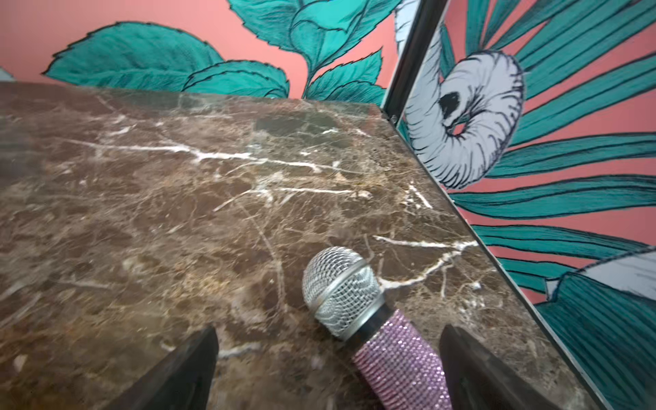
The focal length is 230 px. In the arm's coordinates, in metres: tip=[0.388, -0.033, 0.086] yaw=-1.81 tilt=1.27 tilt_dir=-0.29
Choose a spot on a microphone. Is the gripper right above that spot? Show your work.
Microphone: at (397, 360)
Going straight down, the gripper lands at: (306, 383)
Offset right in the image ≈ 0.045 m
Offset up in the image ≈ 0.004 m
Image right, in the arm's axes = (cos(yaw), sin(yaw)) = (cos(-1.81), sin(-1.81)) = (-0.237, -0.972)
Image up, in the arm's axes = (-sin(yaw), cos(yaw)) = (0.972, -0.237)
Move = offset right * image right + offset up * image up = 0.045 * (-0.237, -0.972) + 0.004 * (0.972, -0.237) = (-0.007, -0.045) m
Goal = tip + move = (0.388, -0.033) + (-0.007, -0.045) = (0.381, -0.078) m
Distance to move = sqrt((-0.007)^2 + (-0.045)^2) = 0.046 m
Lined up (within 0.02 m)? 0.046 >= 0.02, so no
